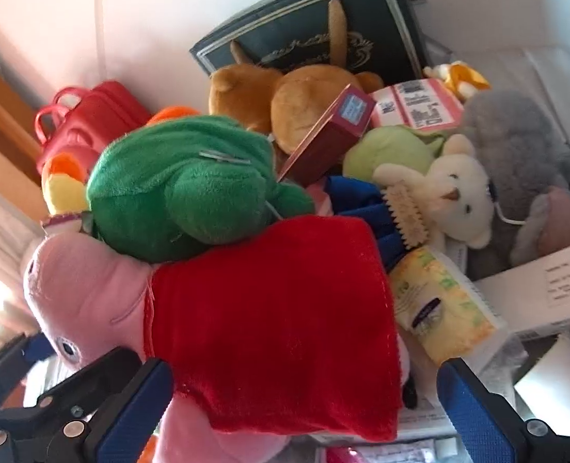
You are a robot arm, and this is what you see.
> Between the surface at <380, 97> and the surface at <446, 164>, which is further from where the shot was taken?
surface at <380, 97>
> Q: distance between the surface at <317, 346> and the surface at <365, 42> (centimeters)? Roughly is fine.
33
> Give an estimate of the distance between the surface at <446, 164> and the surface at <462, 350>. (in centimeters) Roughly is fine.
10
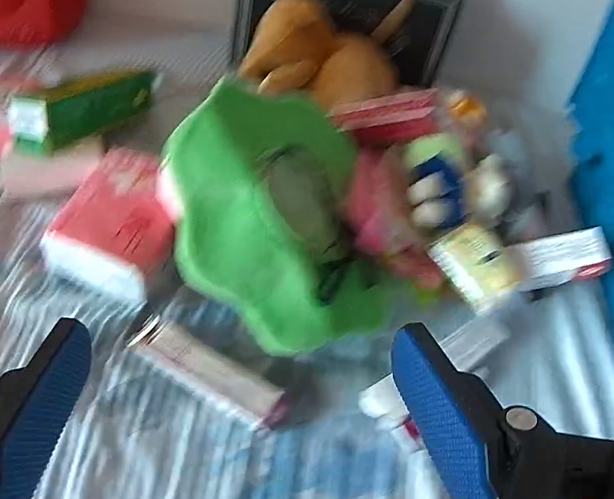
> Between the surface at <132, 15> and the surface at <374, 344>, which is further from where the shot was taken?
surface at <132, 15>
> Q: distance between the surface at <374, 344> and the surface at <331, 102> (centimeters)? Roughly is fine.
25
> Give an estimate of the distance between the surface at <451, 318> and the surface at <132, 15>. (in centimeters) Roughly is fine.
63
